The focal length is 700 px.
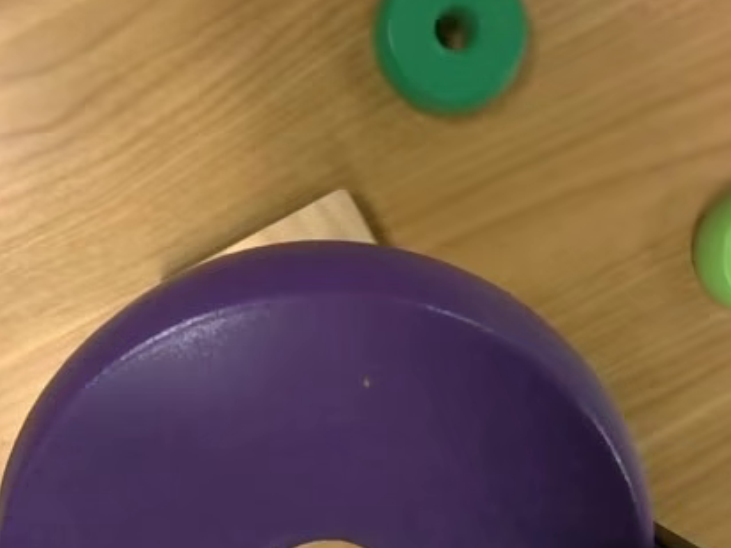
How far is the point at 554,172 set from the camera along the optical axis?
0.970 ft

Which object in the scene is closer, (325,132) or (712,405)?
(325,132)

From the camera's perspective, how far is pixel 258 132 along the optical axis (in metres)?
0.276

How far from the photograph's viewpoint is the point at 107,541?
2.71 inches

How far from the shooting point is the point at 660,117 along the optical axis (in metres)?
0.301

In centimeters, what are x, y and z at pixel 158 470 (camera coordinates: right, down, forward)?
(-2.1, 2.0, 6.8)

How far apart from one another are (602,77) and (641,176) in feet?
0.145

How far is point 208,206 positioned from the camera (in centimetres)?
27.4

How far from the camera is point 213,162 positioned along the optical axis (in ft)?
0.898

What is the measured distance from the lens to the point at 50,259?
26.6cm

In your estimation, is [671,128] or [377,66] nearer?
[377,66]

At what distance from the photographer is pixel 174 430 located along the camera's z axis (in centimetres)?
6.7

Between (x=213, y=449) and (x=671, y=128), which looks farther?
(x=671, y=128)

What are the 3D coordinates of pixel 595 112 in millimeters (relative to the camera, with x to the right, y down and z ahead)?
(94, -66, 297)

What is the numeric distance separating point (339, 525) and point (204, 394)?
2.0 centimetres

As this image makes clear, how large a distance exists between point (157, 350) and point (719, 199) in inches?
11.75

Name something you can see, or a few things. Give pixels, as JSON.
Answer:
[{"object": "purple ring", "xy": [171, 437]}]
